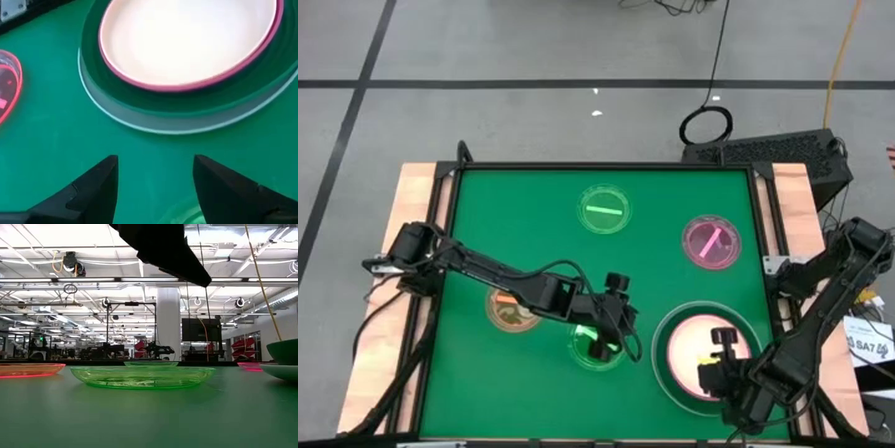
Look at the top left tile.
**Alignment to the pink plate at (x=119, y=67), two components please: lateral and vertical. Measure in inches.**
I'd say 1.1 in to the left and 1.4 in up.

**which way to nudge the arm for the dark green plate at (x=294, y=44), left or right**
From what I can see, right.

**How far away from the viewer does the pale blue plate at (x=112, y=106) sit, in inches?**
The depth is 9.6 in.

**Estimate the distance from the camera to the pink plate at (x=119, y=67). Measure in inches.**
Approximately 9.3 in.

